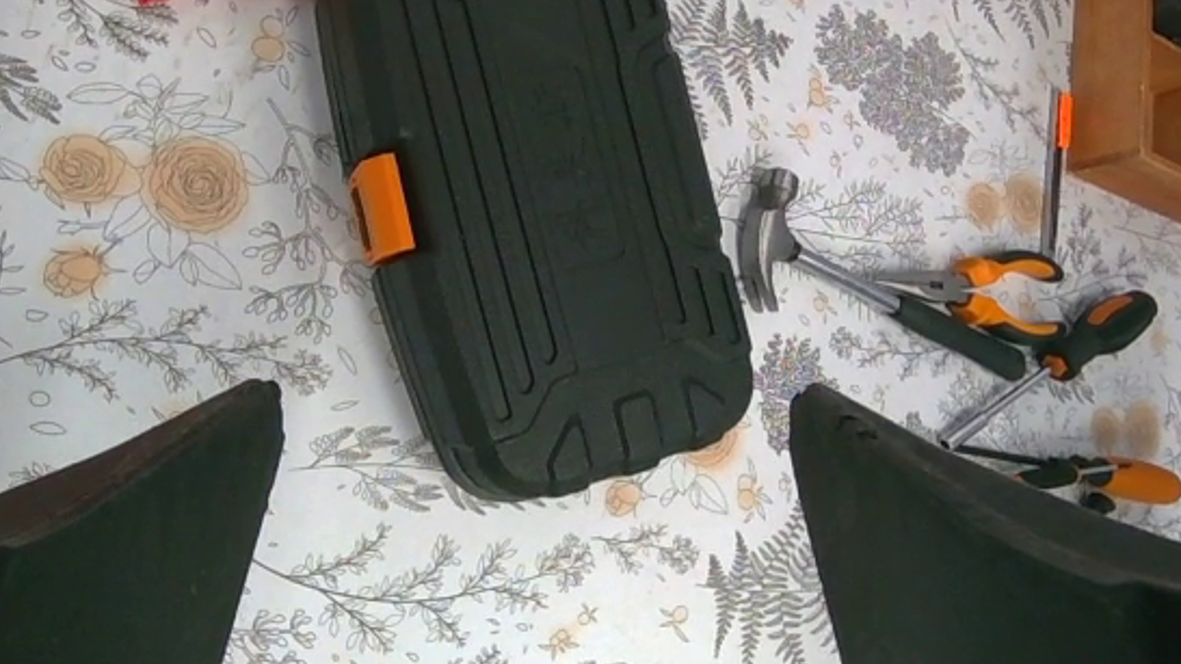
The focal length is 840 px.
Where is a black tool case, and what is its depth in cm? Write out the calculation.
Pixel: (515, 128)
Endpoints: (361, 216), (694, 133)
Size in the image = √((694 − 361)² + (216 − 133)²) = 343 px
Physical size ≈ 14.1 cm
Distance from the camera = focal length × physical size ÷ size in the image = 840 × 14.1 ÷ 343 = 34.5 cm
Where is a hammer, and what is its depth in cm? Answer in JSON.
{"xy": [766, 238], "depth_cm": 42.8}
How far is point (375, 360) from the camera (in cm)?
35.5
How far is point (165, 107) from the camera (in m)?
0.33
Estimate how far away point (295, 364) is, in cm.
34.1
